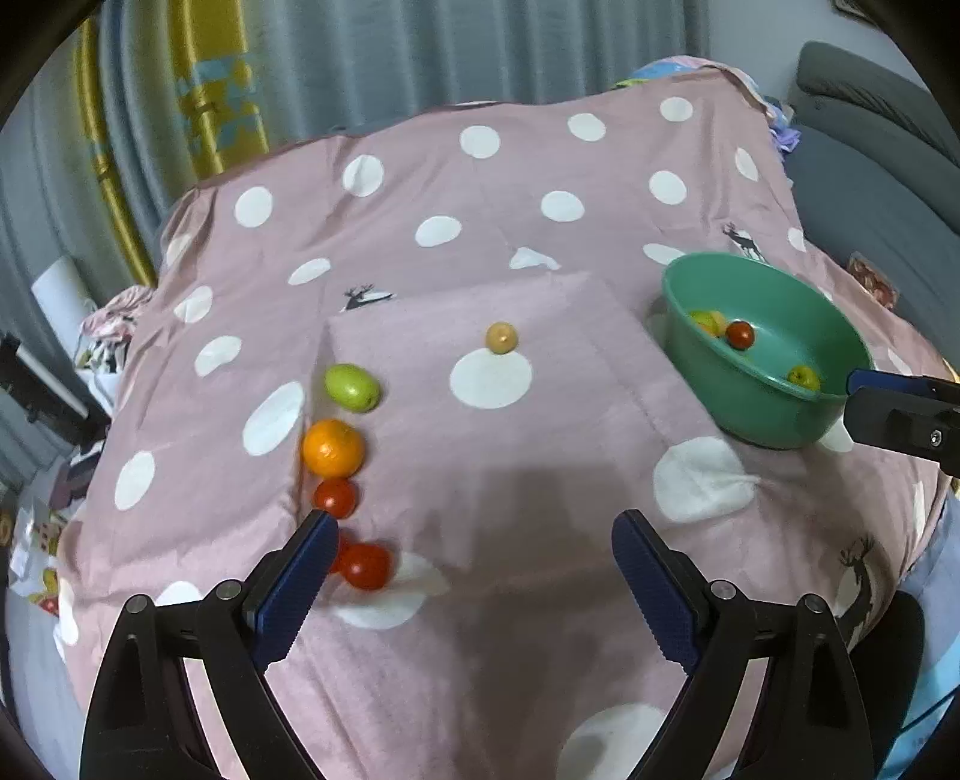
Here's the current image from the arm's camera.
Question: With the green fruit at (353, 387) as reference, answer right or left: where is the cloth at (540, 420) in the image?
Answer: Right.

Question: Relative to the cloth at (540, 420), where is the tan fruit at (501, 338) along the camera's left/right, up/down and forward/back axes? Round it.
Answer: 3 cm left, 7 cm up and 4 cm forward.

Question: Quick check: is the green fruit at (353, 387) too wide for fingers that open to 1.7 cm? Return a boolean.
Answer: True

